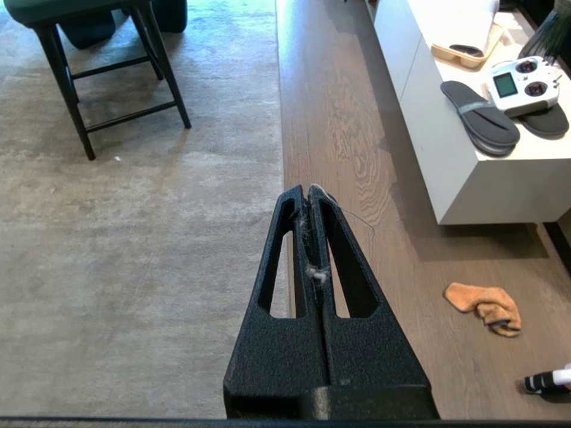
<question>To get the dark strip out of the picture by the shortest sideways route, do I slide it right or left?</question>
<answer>left</answer>
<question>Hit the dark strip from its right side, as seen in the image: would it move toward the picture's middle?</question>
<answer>no</answer>
